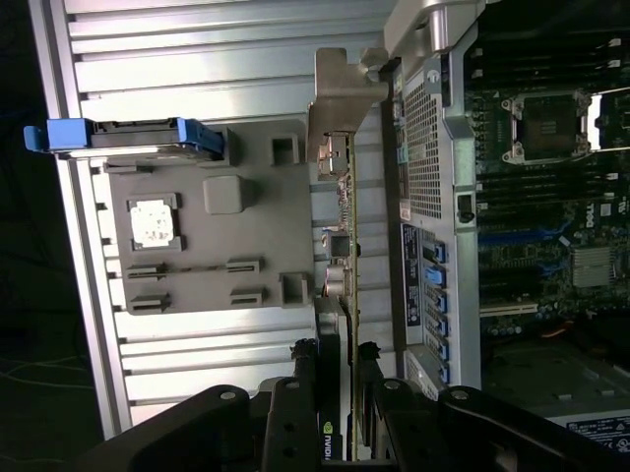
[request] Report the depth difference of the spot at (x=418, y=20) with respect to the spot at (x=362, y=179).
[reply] -6.3 in
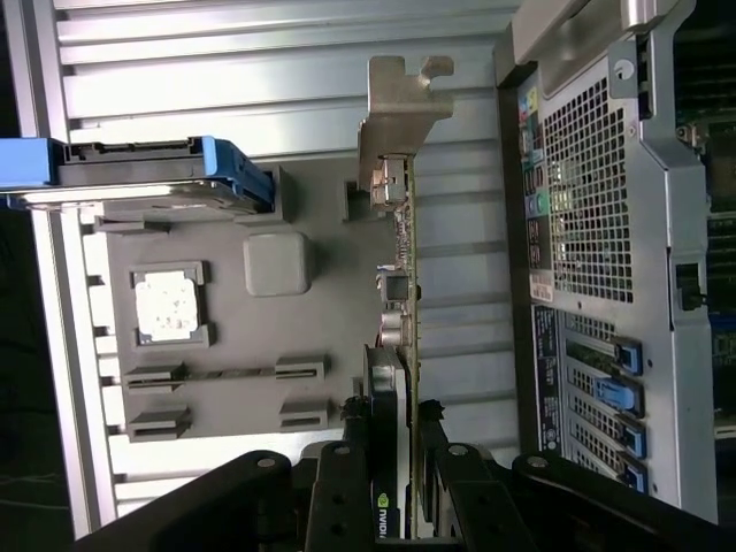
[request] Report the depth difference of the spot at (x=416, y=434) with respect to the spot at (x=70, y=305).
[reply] -8.4 in
